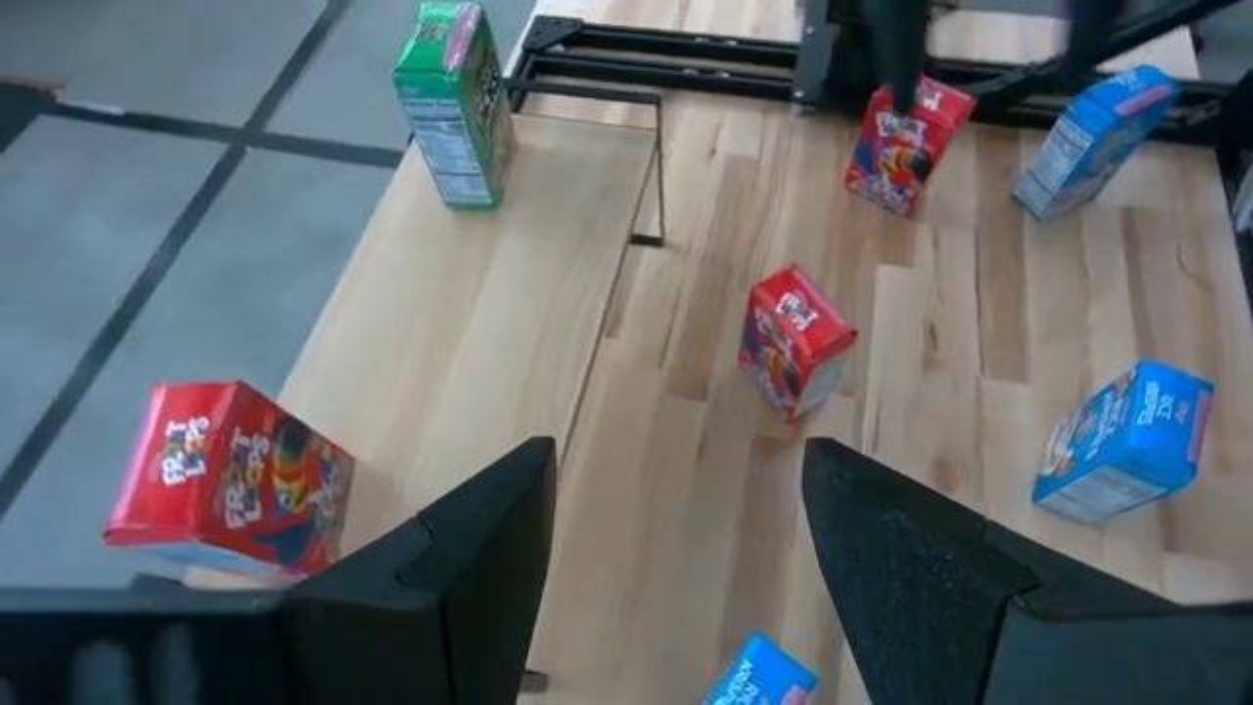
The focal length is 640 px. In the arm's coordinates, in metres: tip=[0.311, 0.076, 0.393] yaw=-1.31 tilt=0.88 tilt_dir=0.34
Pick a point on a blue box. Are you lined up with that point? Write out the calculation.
Blue box: at (1124, 447)
Where the gripper would land, going straight down: (698, 662)
Error right in the image ≈ 0.270 m
Error up in the image ≈ 0.109 m
Image right, in the arm's axes = (cos(yaw), sin(yaw)) = (cos(-1.31), sin(-1.31)) = (0.258, -0.966)
Image up, in the arm's axes = (-sin(yaw), cos(yaw)) = (0.966, 0.258)
Move = error right × image right + error up × image up = 0.270 × (0.258, -0.966) + 0.109 × (0.966, 0.258) = (0.175, -0.233) m
New position = tip + move = (0.311, 0.076) + (0.175, -0.233) = (0.486, -0.157) m
Length of the move = √(0.175² + (-0.233)²) = 0.291 m
Lined up (within 0.02 m)? 0.291 ≥ 0.02, so no
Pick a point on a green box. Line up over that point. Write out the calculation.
Green box: at (445, 77)
Where the gripper would land, going straight down: (698, 662)
Error right in the image ≈ -0.131 m
Error up in the image ≈ 0.288 m
Image right, in the arm's axes = (cos(yaw), sin(yaw)) = (cos(-1.31), sin(-1.31)) = (0.258, -0.966)
Image up, in the arm's axes = (-sin(yaw), cos(yaw)) = (0.966, 0.258)
Move = error right × image right + error up × image up = -0.131 × (0.258, -0.966) + 0.288 × (0.966, 0.258) = (0.244, 0.201) m
New position = tip + move = (0.311, 0.076) + (0.244, 0.201) = (0.555, 0.277) m
Length of the move = √(0.244² + 0.201²) = 0.316 m
Lined up already (within 0.02 m)? 0.316 ≥ 0.02, so no
